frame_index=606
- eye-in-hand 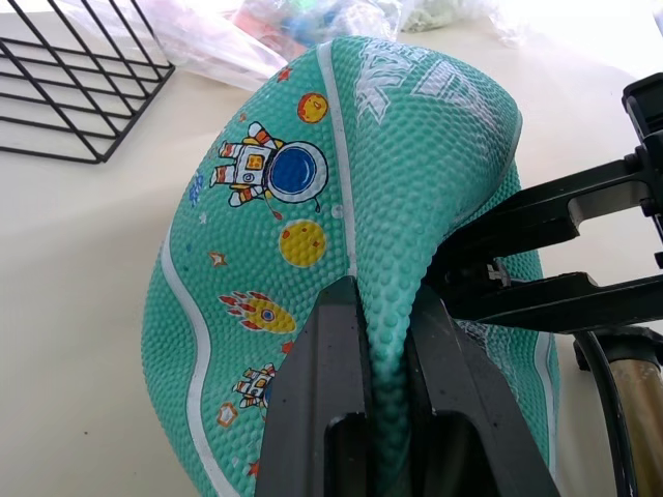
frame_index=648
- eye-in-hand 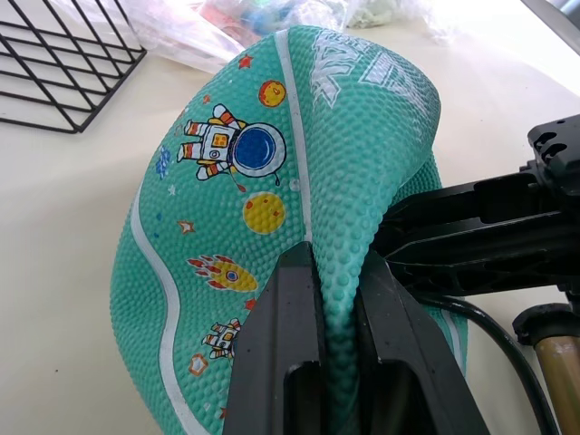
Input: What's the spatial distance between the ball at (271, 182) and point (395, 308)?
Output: 6.1 cm
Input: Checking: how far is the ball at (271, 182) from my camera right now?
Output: 11.2 cm
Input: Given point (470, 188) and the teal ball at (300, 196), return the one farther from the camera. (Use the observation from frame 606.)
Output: the teal ball at (300, 196)
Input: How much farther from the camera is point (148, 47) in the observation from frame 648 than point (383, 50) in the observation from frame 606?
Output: 23.7 cm
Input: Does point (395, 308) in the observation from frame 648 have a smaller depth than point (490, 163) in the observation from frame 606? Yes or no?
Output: yes
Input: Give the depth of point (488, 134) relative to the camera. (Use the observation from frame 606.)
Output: 9.9 cm
